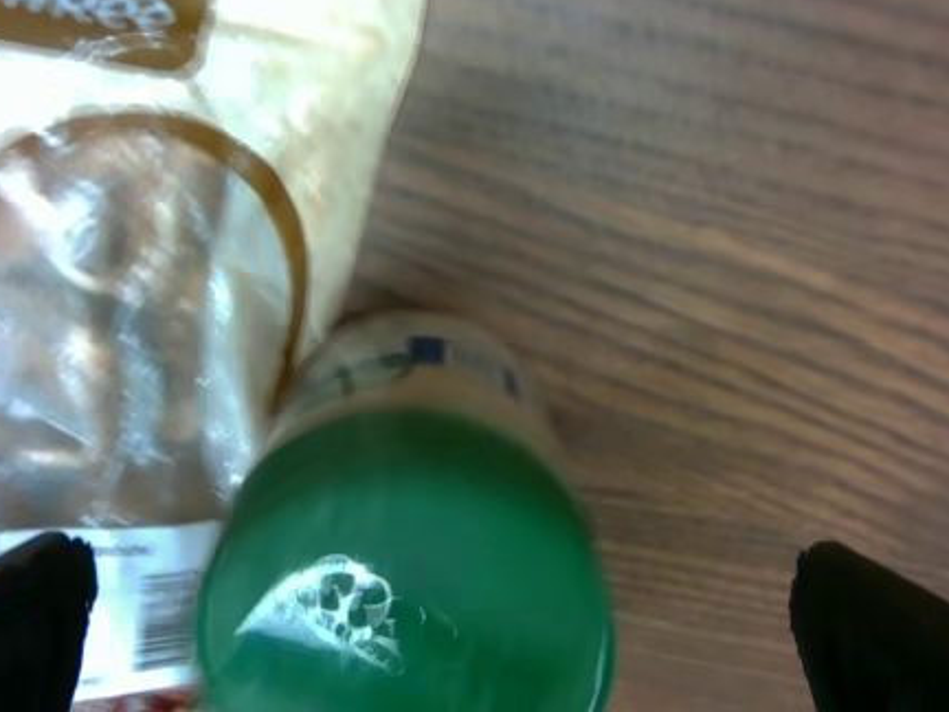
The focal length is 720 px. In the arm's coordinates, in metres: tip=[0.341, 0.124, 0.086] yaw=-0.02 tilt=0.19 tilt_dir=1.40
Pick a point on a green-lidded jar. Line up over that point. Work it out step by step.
Green-lidded jar: at (405, 594)
Going straight down, the gripper lands at: (453, 575)
Offset right in the image ≈ -0.006 m
Offset up in the image ≈ -0.001 m
Image right, in the arm's axes = (cos(yaw), sin(yaw)) = (cos(-0.02), sin(-0.02)) = (1.000, -0.020)
Image up, in the arm's axes = (-sin(yaw), cos(yaw)) = (0.020, 1.000)
Move = offset right × image right + offset up × image up = -0.006 × (1.000, -0.020) + (-0.001) × (0.020, 1.000) = (-0.006, -0.001) m
New position = tip + move = (0.341, 0.124) + (-0.006, -0.001) = (0.335, 0.123) m
Length of the move = √((-0.006)² + (-0.001)²) = 0.006 m
Lined up before moving (within 0.02 m)? 0.006 < 0.02, so yes
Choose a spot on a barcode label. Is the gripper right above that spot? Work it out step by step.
Barcode label: at (165, 590)
Going straight down, the gripper lands at: (453, 575)
Offset right in the image ≈ -0.066 m
Offset up in the image ≈ -0.048 m
Image right, in the arm's axes = (cos(yaw), sin(yaw)) = (cos(-0.02), sin(-0.02)) = (1.000, -0.020)
Image up, in the arm's axes = (-sin(yaw), cos(yaw)) = (0.020, 1.000)
Move = offset right × image right + offset up × image up = -0.066 × (1.000, -0.020) + (-0.048) × (0.020, 1.000) = (-0.067, -0.047) m
New position = tip + move = (0.341, 0.124) + (-0.067, -0.047) = (0.274, 0.077) m
Length of the move = √((-0.067)² + (-0.047)²) = 0.082 m
Lined up (within 0.02 m)? 0.082 ≥ 0.02, so no
